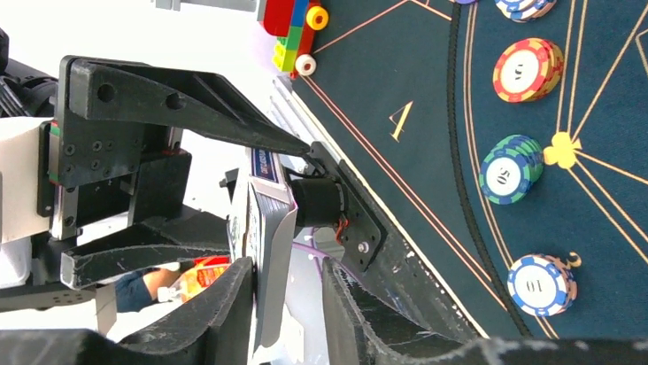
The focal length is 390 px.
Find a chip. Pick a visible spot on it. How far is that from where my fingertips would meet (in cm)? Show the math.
Where the fingertips would meet: pixel (286, 286), depth ≈ 14.8 cm
Chip: pixel (538, 279), depth ≈ 25.5 cm
Forward = object depth − fingertip depth = 25.5 − 14.8 = 10.7 cm
Right of the fingertips ≈ 16.8 cm
Down from the fingertips ≈ 1.5 cm
Distance = √(forward² + right² + down²) = √(10.7² + 16.8² + 1.5²) = 20.0 cm
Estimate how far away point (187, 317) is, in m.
0.087
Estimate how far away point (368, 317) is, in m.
0.087
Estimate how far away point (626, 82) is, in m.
0.215
